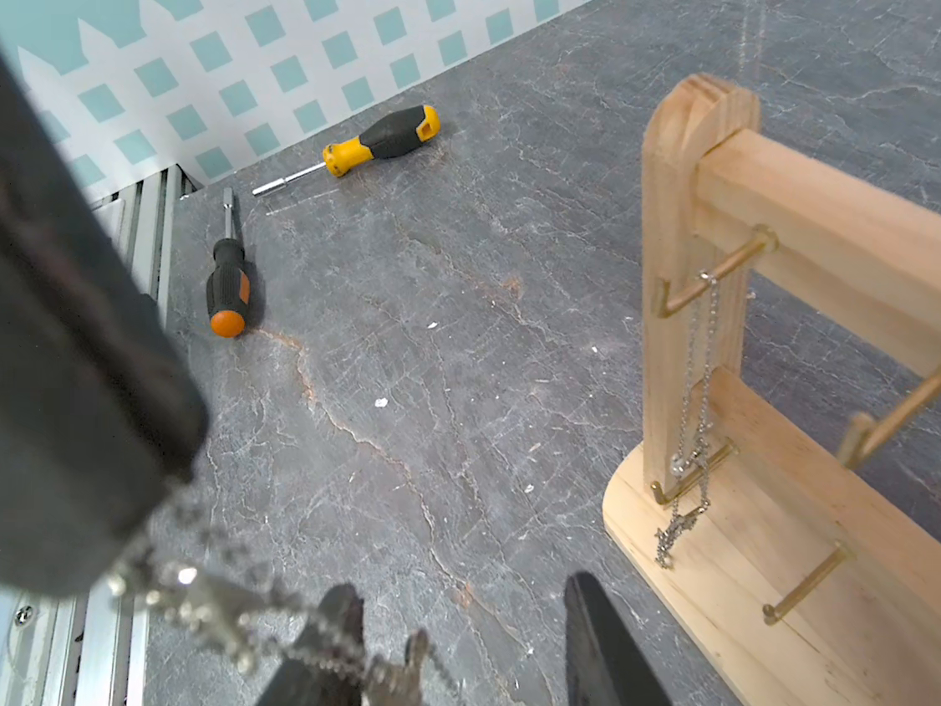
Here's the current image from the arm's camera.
### Say whether the arm needs to shift left or right to align with the jewelry display stand near <885, 313>.
right

### How far ahead of the fingertips, along the approach axis, is the jewelry display stand near <885, 313> in cm?
3 cm

